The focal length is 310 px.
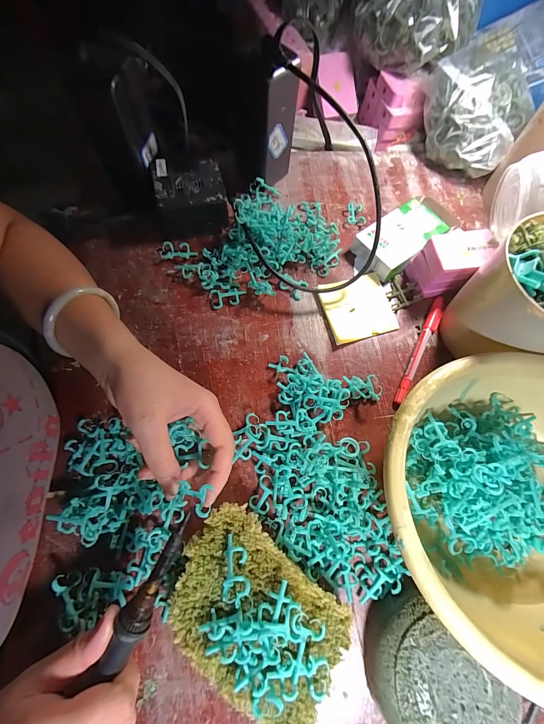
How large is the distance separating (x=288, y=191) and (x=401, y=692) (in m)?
0.502

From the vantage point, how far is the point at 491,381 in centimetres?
28.3

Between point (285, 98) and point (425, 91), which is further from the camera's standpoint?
point (425, 91)

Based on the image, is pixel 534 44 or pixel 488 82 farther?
pixel 534 44

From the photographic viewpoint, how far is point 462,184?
42.6 centimetres

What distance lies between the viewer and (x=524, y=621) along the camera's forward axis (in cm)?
23.7

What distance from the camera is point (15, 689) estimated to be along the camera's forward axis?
0.630ft

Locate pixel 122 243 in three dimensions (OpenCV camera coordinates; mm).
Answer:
(-179, -142, 369)

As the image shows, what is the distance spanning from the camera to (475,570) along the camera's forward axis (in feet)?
0.845

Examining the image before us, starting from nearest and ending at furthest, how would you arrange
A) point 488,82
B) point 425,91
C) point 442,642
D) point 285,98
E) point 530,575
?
point 442,642, point 530,575, point 285,98, point 488,82, point 425,91

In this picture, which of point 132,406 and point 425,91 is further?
point 425,91

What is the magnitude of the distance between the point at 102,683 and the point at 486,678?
0.856ft

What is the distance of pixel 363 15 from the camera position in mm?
399

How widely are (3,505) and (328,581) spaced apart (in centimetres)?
24.1

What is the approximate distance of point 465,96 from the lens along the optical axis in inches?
14.49

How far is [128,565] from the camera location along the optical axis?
0.839ft

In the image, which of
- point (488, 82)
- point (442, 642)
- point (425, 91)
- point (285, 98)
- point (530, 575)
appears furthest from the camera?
point (425, 91)

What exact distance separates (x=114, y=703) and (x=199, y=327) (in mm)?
288

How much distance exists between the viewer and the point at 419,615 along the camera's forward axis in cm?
23.4

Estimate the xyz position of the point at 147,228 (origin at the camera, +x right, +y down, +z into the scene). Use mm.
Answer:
(-145, -155, 358)

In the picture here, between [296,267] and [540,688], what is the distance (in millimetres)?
380

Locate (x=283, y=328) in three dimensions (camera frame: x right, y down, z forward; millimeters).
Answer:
(12, -38, 345)

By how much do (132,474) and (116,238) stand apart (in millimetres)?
274
